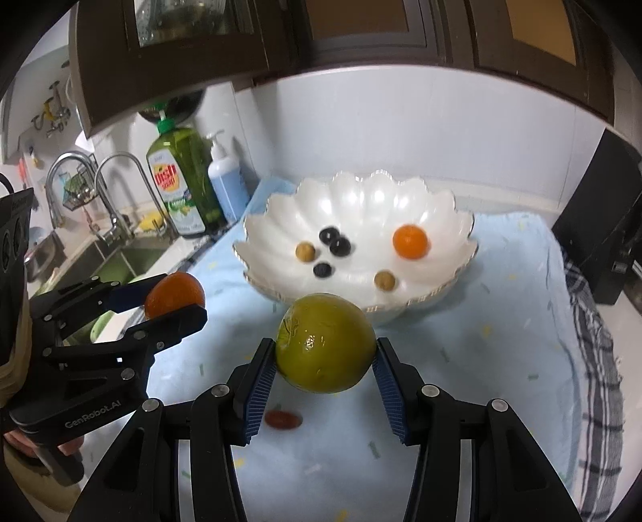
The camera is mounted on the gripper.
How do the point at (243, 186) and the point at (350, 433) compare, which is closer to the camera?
The point at (350, 433)
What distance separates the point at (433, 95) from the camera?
261 millimetres
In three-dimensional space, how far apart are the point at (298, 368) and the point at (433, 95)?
379 millimetres
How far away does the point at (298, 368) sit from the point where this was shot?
95 millimetres
